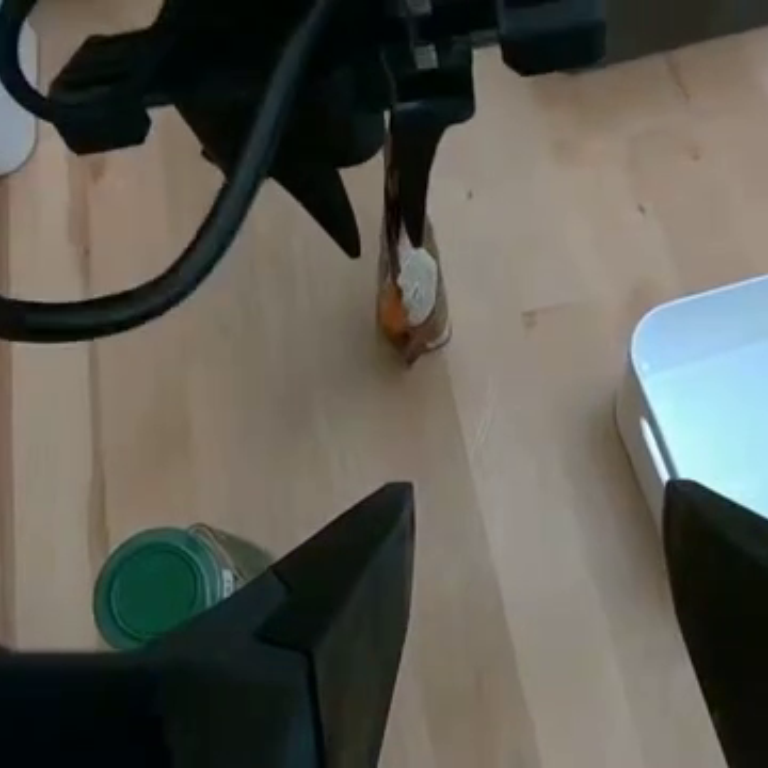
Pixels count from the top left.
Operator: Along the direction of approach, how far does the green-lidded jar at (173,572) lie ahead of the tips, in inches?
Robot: Approx. 4.2 inches.
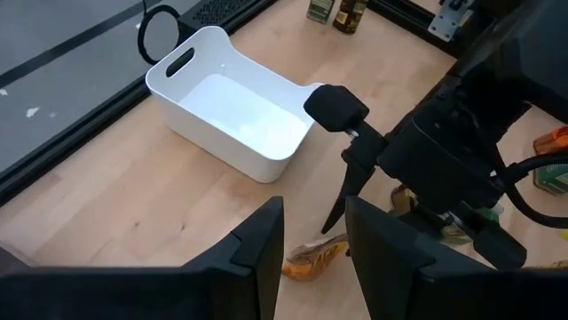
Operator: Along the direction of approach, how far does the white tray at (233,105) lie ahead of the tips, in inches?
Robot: Approx. 13.1 inches.
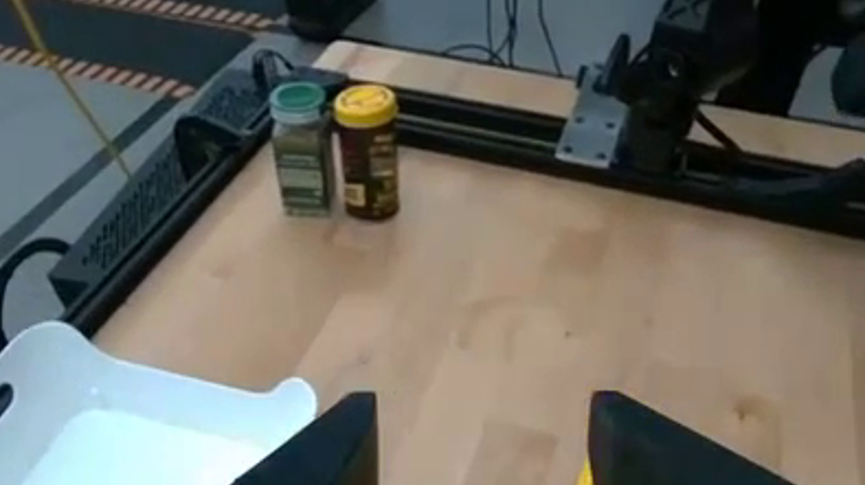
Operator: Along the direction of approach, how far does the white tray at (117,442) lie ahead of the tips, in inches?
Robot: Approx. 12.2 inches.
